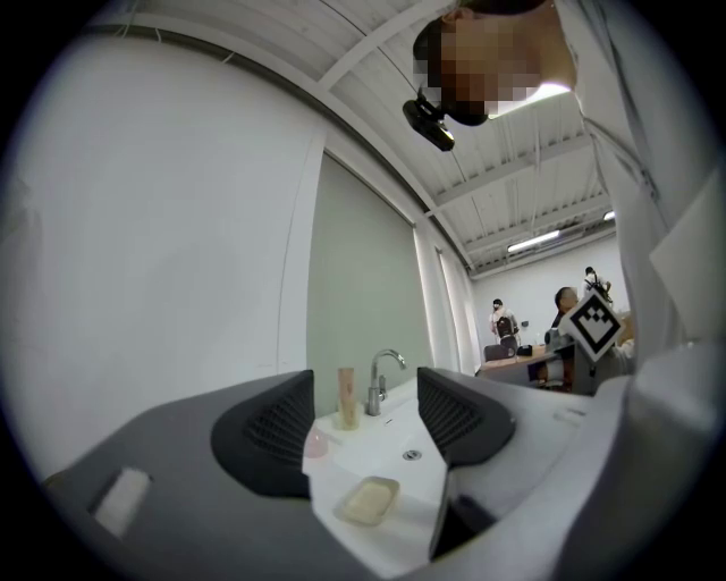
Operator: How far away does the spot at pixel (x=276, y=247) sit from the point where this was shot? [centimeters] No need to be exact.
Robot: Its depth is about 54 centimeters.
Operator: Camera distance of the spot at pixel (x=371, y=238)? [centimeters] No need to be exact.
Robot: It's roughly 135 centimeters from the lens.
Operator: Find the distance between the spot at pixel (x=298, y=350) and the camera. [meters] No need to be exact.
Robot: It's 0.50 meters away.
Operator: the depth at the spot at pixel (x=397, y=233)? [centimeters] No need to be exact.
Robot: I'd say 179 centimeters.
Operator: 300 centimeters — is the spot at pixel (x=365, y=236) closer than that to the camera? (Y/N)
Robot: Y.
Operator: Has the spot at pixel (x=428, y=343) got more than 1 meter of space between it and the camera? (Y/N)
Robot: Y.
